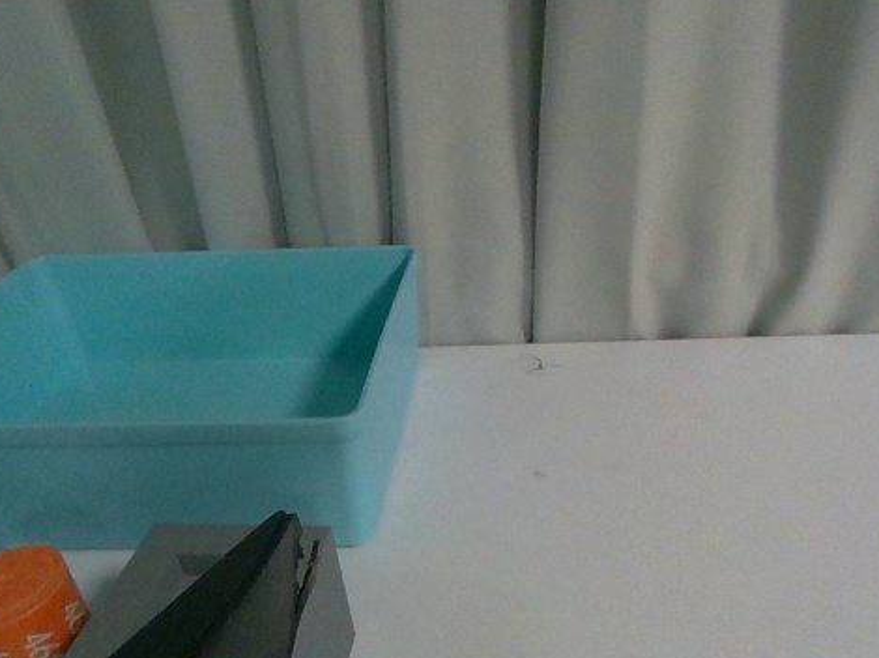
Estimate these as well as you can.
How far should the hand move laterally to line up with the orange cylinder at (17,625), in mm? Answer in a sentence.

Measured left/right from the fingertips, the orange cylinder at (17,625) sits 222 millimetres to the left.

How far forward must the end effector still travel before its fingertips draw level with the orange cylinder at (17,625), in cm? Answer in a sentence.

Looking down the gripper's axis, the fingertips are behind the orange cylinder at (17,625) by 14.0 centimetres.

